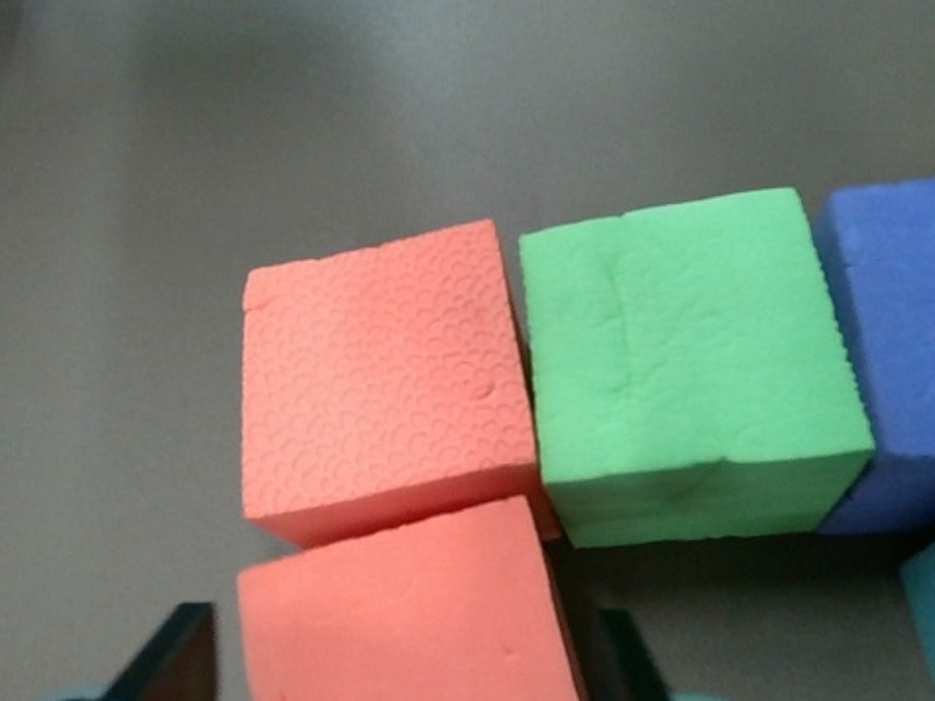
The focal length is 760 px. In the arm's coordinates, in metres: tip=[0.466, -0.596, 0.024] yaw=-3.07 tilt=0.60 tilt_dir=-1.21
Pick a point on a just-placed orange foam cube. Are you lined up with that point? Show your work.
Just-placed orange foam cube: pixel (407, 694)
Where the gripper would land if lowered vertically: (404, 657)
Gap right in the image ≈ 0.008 m
Gap up in the image ≈ -0.010 m
Image right, in the arm's axes = (cos(yaw), sin(yaw)) = (cos(-3.07), sin(-3.07)) = (-0.997, -0.072)
Image up, in the arm's axes = (-sin(yaw), cos(yaw)) = (0.072, -0.997)
Move = gap right × image right + gap up × image up = 0.008 × (-0.997, -0.072) + (-0.010) × (0.072, -0.997) = (-0.009, 0.009) m
New position = tip + move = (0.466, -0.596) + (-0.009, 0.009) = (0.457, -0.587) m
Distance to move = √((-0.009)² + 0.009²) = 0.013 m
Lined up (within 0.02 m)? 0.013 < 0.02, so yes
